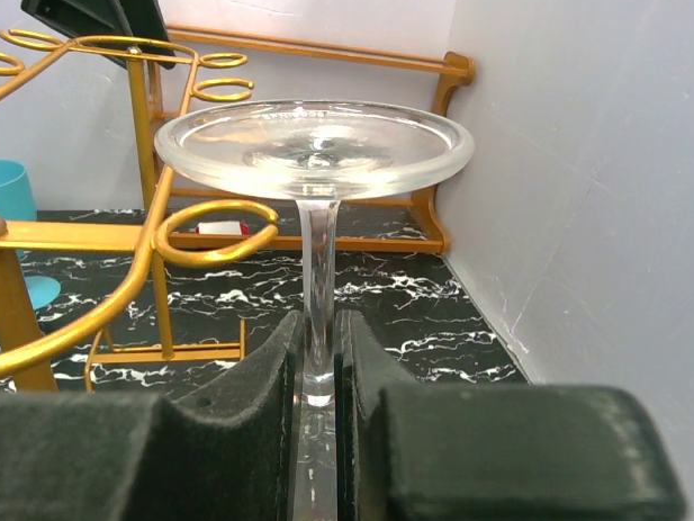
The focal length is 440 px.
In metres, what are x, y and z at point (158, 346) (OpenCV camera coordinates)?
(-0.221, 0.100, 0.514)

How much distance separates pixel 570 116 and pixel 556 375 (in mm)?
305

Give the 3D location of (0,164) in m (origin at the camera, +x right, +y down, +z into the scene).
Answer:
(-0.398, -0.110, 0.506)

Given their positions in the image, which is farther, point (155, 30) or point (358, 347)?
point (155, 30)

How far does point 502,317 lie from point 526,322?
0.046 metres

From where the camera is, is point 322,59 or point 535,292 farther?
point 322,59

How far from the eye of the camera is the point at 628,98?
1.444 ft

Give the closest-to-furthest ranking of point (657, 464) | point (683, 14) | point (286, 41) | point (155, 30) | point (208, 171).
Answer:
point (657, 464)
point (208, 171)
point (683, 14)
point (155, 30)
point (286, 41)

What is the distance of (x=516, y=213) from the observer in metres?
0.604

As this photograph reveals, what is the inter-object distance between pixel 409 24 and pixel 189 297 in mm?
561

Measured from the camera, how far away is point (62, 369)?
18.68 inches

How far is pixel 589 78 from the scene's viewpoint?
19.11 inches

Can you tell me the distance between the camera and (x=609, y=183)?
1.513 feet

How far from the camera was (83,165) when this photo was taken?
760 mm

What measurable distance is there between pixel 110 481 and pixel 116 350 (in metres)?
0.533

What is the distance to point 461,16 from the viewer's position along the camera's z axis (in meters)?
0.732

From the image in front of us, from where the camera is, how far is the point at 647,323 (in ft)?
1.367
